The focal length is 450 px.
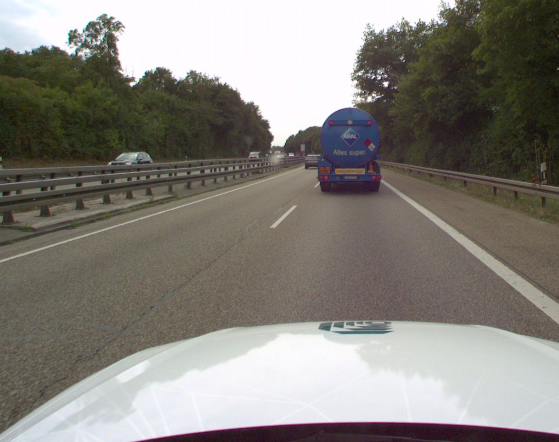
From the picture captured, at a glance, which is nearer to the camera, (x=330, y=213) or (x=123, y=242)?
(x=123, y=242)

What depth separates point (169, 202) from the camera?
52.6ft

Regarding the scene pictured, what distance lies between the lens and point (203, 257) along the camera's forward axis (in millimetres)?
6937

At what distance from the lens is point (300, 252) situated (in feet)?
22.6

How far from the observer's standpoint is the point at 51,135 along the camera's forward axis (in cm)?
3875

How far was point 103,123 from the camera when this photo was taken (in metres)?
44.2

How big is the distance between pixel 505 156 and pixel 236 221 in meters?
17.7

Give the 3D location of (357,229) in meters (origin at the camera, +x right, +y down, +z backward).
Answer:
(1.63, 0.16, -9.08)

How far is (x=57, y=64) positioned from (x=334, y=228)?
3071 inches

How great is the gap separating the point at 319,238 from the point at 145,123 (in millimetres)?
50610

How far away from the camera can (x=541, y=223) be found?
29.2ft

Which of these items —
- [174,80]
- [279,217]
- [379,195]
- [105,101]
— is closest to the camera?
[279,217]

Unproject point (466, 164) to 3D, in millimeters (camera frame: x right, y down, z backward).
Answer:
(12732, -3679, -28430)

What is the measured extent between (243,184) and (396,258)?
2064 cm

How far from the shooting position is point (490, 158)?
23386 millimetres

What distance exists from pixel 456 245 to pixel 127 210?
9412 mm

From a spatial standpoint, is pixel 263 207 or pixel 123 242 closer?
pixel 123 242

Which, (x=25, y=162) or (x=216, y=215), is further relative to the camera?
(x=25, y=162)

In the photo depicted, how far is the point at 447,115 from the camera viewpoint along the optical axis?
2753 centimetres

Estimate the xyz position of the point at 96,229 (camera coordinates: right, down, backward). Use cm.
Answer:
(-380, 10, -1038)

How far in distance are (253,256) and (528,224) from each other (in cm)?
593

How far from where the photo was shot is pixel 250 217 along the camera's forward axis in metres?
11.3

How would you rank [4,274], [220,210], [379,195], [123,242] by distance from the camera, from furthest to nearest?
1. [379,195]
2. [220,210]
3. [123,242]
4. [4,274]
